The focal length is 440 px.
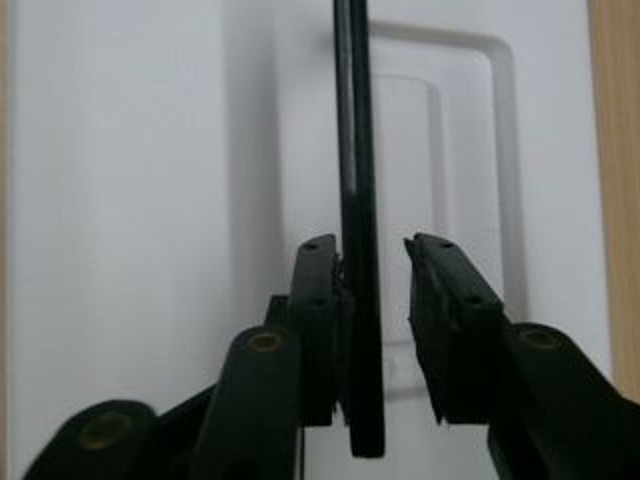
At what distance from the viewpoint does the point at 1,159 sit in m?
0.235

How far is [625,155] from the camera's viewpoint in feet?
1.061

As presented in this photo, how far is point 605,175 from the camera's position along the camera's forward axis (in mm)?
318

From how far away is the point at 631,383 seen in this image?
1.030 ft

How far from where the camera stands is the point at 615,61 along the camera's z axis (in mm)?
325
